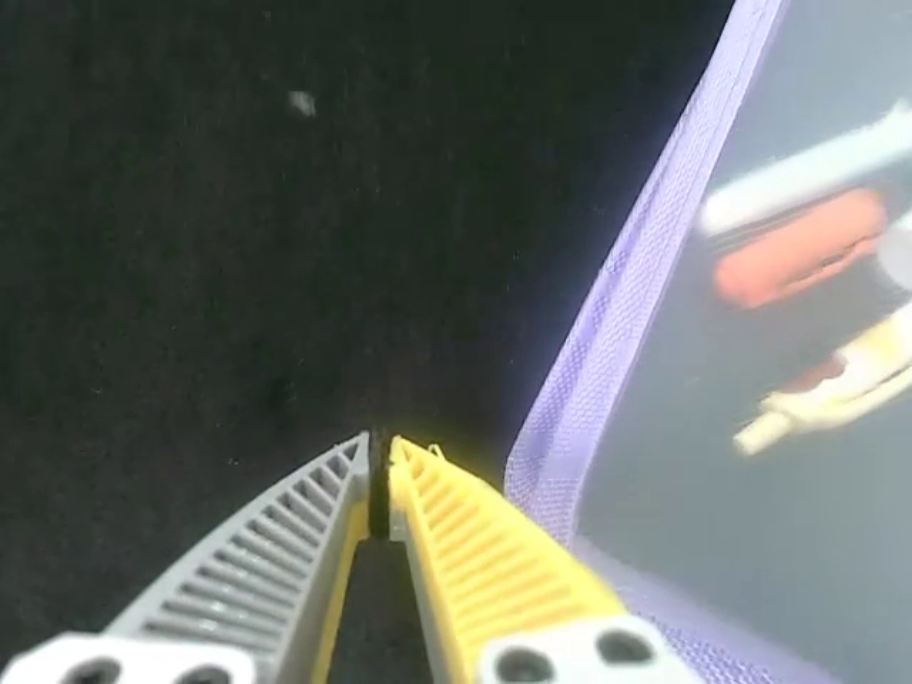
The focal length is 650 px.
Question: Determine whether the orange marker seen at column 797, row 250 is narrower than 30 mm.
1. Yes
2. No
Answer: 1.

